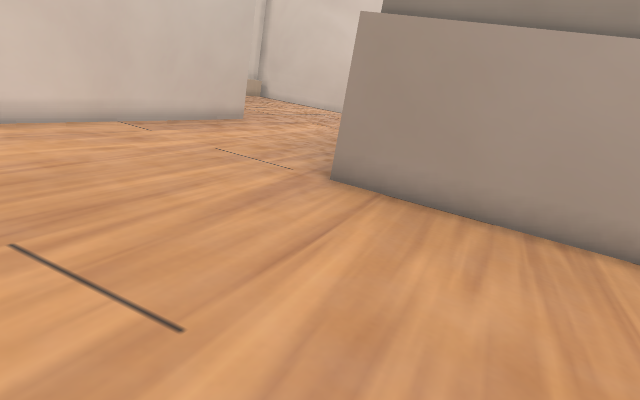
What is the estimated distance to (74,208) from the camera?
312 millimetres

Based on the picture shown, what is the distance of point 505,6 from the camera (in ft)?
1.446

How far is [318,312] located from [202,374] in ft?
0.259

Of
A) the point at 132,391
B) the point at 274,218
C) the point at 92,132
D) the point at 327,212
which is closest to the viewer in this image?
the point at 132,391

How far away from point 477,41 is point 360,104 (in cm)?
15.3

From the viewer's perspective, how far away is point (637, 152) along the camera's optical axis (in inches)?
15.80

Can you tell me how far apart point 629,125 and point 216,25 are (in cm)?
77.4

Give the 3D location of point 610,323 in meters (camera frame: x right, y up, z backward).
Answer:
(0.207, -0.088, -0.279)

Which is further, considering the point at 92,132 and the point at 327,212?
the point at 92,132

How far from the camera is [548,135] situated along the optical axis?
1.413ft

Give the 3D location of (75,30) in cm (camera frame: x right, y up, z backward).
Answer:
(-37.1, 25.7, -59.3)

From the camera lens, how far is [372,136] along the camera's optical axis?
1.684ft

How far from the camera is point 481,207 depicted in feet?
1.557

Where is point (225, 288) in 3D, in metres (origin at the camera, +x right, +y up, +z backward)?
(-0.057, -0.054, -0.237)

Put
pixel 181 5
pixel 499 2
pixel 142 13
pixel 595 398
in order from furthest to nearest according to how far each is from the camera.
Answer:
pixel 181 5 > pixel 142 13 > pixel 499 2 > pixel 595 398

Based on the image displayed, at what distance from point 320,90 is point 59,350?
6.154 feet

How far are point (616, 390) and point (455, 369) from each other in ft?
0.291

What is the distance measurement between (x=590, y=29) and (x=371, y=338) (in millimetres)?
414

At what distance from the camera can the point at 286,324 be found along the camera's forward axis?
213 mm

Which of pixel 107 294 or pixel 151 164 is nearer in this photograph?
pixel 107 294

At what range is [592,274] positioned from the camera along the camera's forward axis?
1.205 feet

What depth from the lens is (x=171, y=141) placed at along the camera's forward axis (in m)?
0.615

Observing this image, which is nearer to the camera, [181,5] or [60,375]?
[60,375]
